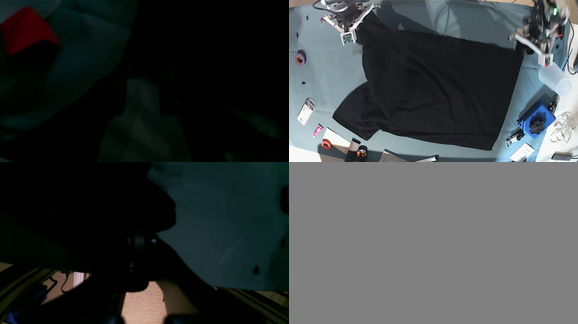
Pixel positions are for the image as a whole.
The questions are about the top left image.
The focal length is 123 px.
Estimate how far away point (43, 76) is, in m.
0.12
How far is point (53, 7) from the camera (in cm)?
12.3
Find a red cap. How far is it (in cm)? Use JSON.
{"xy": [27, 29], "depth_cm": 10.0}
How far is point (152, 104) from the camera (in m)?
0.14
